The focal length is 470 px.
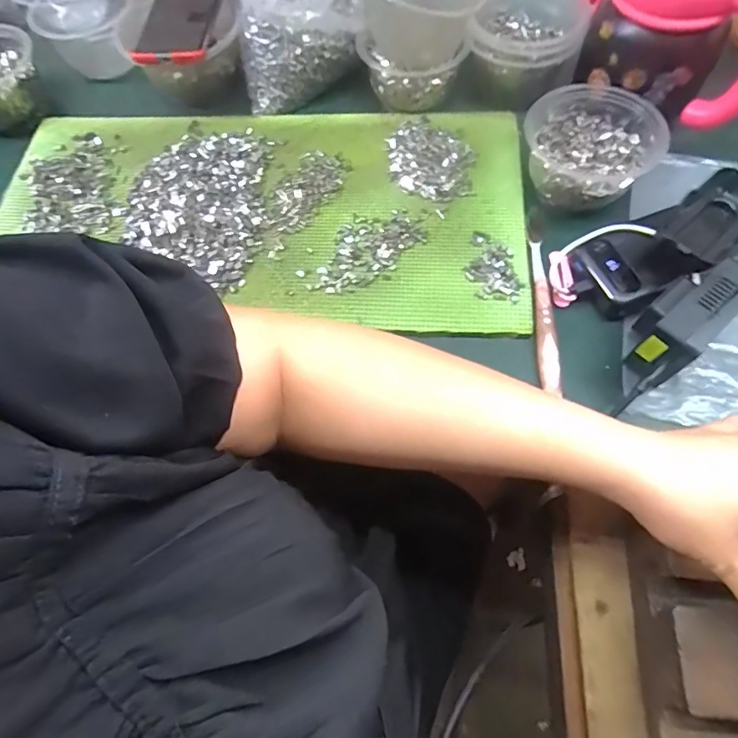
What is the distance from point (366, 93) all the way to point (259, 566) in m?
0.550

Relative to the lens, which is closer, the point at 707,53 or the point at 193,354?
the point at 193,354

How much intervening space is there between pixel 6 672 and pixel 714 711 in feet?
1.039

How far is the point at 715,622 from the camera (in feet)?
0.852

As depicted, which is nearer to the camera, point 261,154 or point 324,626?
point 324,626

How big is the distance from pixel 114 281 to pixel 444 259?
0.933 feet

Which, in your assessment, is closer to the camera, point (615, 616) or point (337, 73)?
point (615, 616)

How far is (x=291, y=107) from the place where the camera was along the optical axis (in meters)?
0.530

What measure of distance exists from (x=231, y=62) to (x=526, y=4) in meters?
0.334

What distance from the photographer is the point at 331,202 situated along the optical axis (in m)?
0.455

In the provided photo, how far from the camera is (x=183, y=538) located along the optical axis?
0.180 m

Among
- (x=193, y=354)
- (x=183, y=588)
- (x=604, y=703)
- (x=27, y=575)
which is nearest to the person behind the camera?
(x=27, y=575)

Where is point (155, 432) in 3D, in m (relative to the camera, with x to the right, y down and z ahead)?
(-0.087, 0.026, 0.192)

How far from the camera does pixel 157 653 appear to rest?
6.17 inches

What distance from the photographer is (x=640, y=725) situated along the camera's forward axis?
11.38 inches

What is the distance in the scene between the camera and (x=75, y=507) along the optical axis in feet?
0.485

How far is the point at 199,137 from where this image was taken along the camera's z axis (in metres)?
0.512

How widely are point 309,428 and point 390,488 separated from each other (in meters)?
0.227

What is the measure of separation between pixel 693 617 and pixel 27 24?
86.4 centimetres

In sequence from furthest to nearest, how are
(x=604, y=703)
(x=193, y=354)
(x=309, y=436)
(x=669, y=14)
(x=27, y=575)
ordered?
(x=669, y=14), (x=604, y=703), (x=309, y=436), (x=193, y=354), (x=27, y=575)

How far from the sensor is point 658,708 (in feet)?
0.892

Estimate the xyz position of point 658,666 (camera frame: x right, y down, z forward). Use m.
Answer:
(0.170, 0.175, 0.275)

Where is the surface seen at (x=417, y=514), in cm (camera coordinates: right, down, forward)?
(4.9, 14.6, 47.0)
